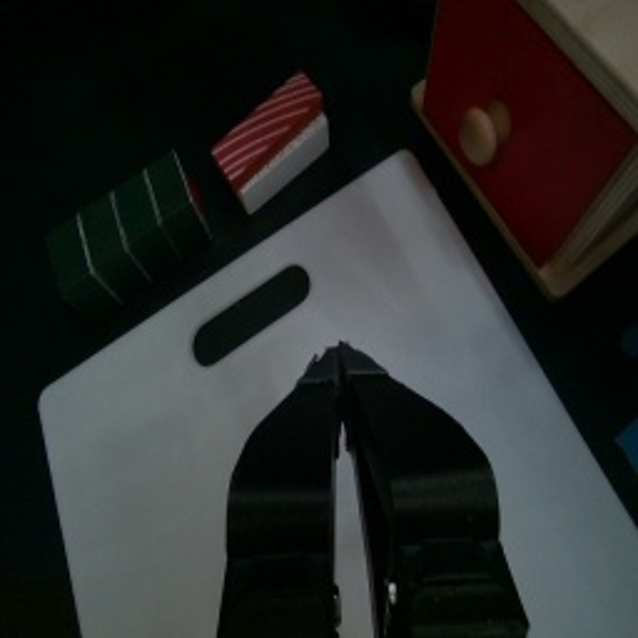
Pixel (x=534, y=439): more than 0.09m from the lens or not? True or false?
True
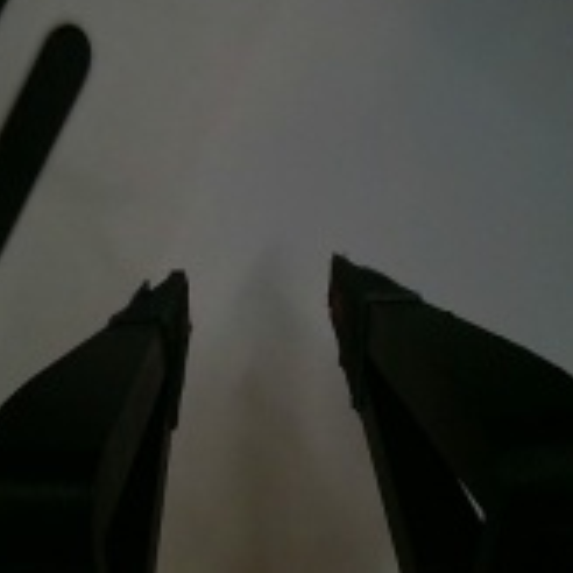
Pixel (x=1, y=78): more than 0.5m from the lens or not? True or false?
False
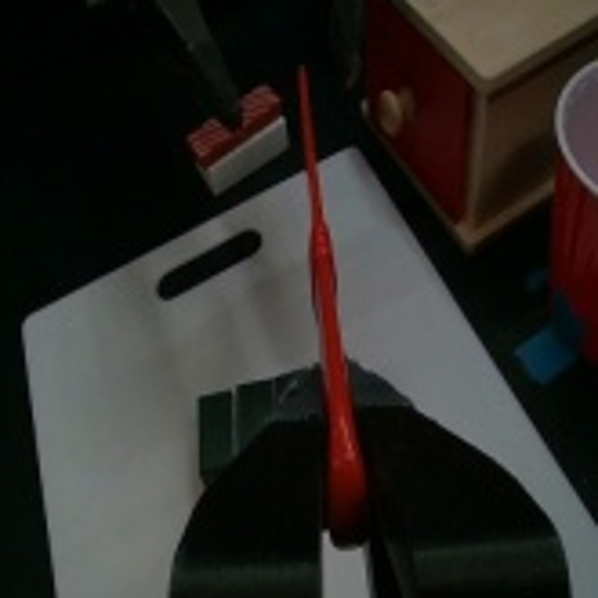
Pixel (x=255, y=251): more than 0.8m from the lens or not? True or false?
False
